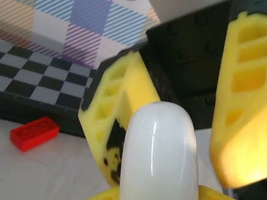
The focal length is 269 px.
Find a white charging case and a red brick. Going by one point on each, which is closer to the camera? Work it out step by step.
White charging case: at (157, 171), depth ~ 6.3 cm
Red brick: at (35, 132), depth ~ 40.2 cm
Compare the depths: 6.3 < 40.2
Closer to the camera: white charging case
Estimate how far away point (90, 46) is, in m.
0.691
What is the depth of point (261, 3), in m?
0.104
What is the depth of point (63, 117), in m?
0.436
